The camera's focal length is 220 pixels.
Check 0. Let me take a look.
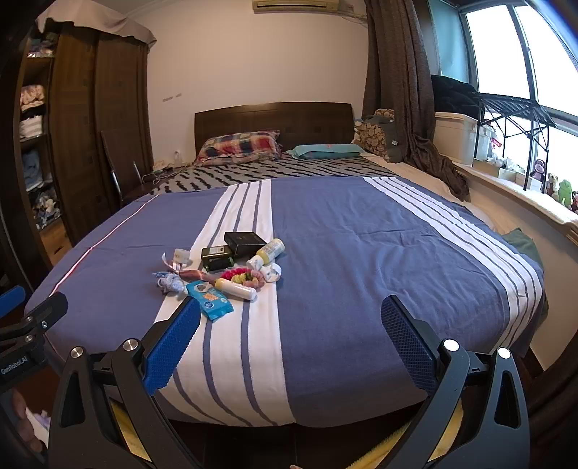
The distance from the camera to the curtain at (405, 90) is 114.9 cm.
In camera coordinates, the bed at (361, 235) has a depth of 51.3 cm.
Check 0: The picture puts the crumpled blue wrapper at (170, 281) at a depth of 34.6 cm.
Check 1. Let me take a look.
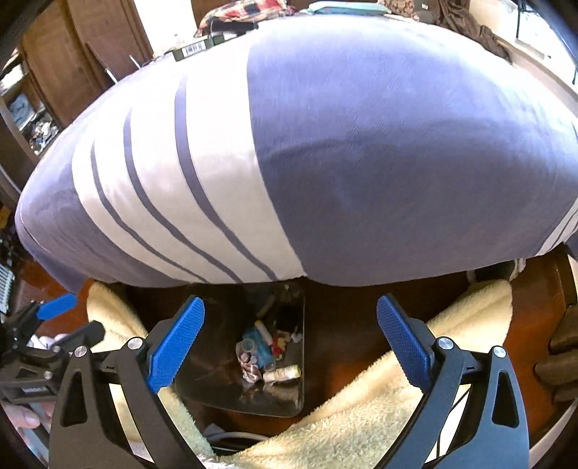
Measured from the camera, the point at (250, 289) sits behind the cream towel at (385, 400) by 30.4 cm.
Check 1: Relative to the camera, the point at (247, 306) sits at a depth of 50.9 cm.
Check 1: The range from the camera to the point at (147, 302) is 51.9 cm.
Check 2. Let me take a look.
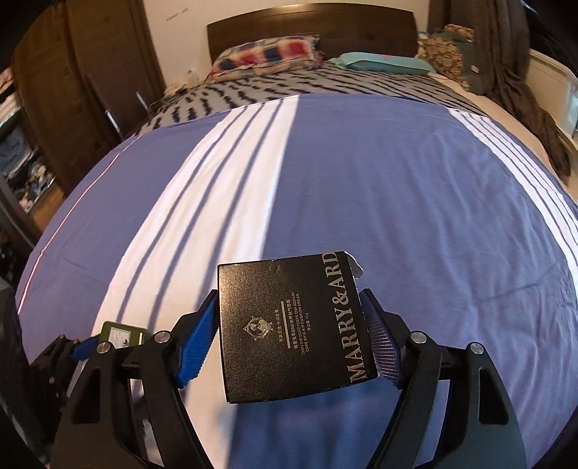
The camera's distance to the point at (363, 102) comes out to 46.0 cm.
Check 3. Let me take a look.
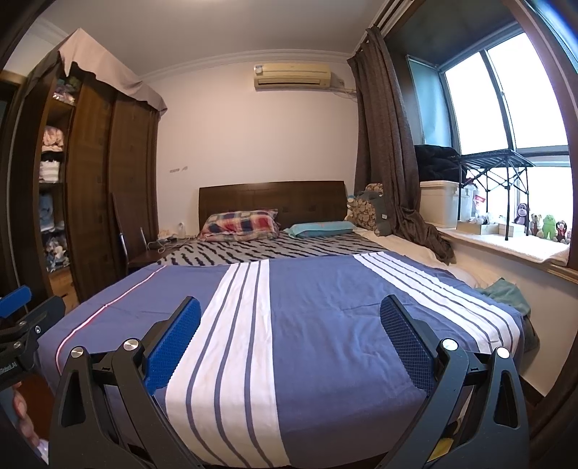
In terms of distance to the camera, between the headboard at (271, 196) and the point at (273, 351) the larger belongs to the headboard at (271, 196).
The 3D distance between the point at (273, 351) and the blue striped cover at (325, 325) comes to 15.3 cm.
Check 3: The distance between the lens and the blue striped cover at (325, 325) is 51.0 cm.
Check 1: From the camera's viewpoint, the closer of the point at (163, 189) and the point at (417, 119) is the point at (417, 119).
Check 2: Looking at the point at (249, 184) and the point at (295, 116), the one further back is the point at (295, 116).
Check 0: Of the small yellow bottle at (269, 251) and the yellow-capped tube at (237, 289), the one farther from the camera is the small yellow bottle.
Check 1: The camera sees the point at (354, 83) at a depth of 10.0 cm.
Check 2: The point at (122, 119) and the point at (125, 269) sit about 146.3 cm from each other.
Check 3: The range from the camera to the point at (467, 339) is 34.6 cm.
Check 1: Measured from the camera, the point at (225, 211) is 15.5 cm away.
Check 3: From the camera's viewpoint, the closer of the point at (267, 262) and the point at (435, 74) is the point at (267, 262).
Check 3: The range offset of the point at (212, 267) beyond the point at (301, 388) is 75.8 cm.
